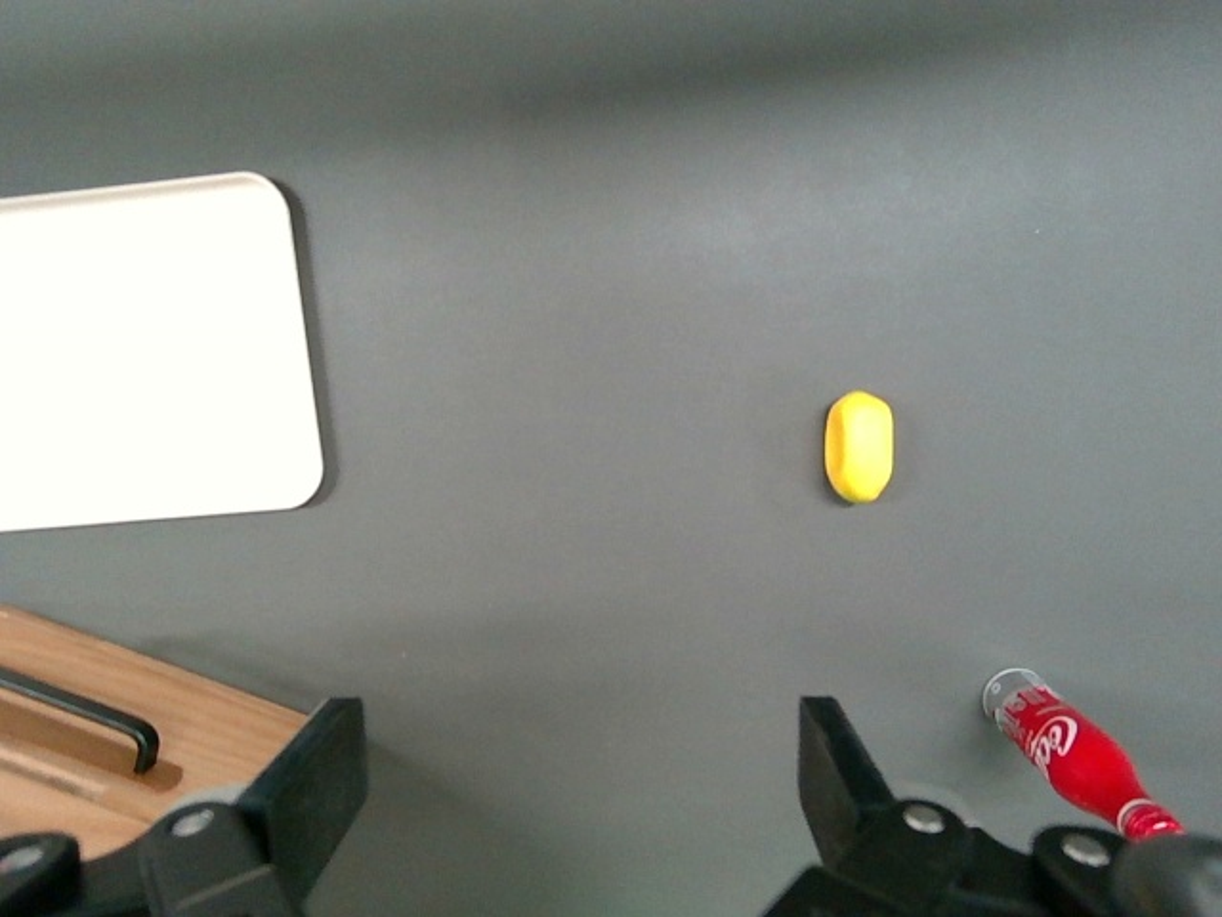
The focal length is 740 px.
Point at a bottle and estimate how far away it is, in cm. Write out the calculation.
Pixel: (1079, 759)
Edge pixels: (1054, 788), (1106, 736)
Size in pixels = √((1106 − 1054)² + (788 − 736)²) = 74 px
Real size ≈ 4.8 cm
Depth = focal length × real size / size in pixels = 740 × 4.8 / 74 = 48.0 cm
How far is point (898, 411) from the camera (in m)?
0.583
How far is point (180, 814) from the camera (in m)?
0.097
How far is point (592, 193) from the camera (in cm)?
57.3
